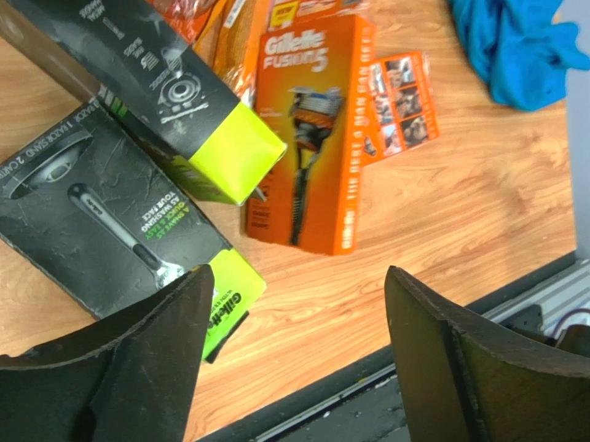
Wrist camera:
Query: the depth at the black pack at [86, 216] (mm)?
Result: 253 mm
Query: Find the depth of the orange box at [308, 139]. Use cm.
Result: 31.1 cm
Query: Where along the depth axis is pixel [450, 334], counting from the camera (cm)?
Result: 8.5 cm
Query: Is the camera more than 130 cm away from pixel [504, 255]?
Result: No
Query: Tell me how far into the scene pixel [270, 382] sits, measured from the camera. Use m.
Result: 0.384 m
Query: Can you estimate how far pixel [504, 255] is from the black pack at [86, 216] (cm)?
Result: 54.5 cm
